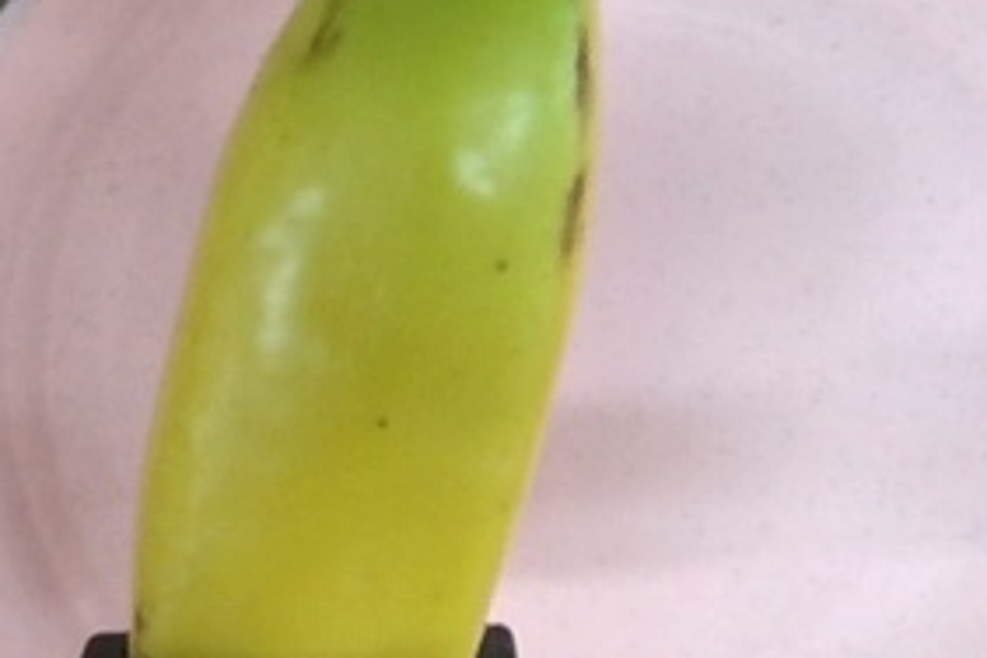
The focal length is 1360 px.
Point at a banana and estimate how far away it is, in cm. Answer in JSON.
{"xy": [372, 316], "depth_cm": 11.9}
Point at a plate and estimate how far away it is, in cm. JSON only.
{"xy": [932, 516], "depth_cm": 20.0}
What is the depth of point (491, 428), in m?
0.125
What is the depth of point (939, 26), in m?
0.173
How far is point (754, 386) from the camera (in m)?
0.194
